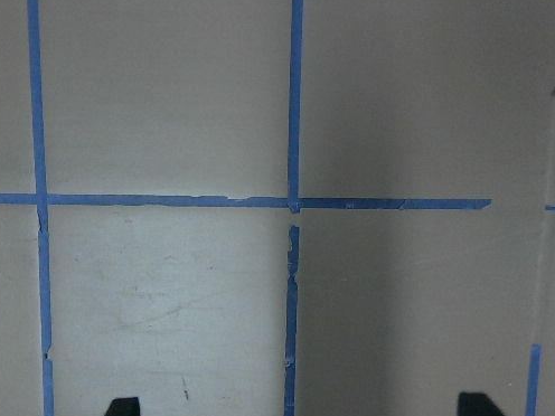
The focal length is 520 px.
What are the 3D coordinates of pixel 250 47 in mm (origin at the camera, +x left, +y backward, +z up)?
(25, -480, 148)

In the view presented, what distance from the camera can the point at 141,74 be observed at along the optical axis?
47.9 centimetres

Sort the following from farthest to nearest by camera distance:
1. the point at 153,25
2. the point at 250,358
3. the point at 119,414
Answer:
the point at 250,358, the point at 153,25, the point at 119,414

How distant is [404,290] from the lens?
1.669 ft

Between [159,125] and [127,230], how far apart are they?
105 millimetres

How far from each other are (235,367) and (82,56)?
13.05 inches

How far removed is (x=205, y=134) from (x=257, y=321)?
18.8 centimetres

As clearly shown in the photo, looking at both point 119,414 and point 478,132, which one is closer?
point 119,414

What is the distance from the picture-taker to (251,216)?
0.496m

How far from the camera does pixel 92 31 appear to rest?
1.554 ft

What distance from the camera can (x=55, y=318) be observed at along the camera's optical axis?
50.0cm

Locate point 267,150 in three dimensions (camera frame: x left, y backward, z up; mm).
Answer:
(9, -490, 54)

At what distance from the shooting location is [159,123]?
48.4 centimetres

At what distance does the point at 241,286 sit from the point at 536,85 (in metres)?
0.334

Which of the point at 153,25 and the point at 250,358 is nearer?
the point at 153,25

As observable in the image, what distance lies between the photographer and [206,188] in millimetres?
492

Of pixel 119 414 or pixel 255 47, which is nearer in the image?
pixel 119 414

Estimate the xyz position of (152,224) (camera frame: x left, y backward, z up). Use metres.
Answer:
(0.120, -0.494, -0.016)

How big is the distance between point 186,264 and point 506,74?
0.348 meters

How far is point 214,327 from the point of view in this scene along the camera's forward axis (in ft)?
1.661

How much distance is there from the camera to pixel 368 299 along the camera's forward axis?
509mm

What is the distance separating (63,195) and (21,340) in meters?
0.153

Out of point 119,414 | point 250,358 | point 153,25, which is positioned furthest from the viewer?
point 250,358
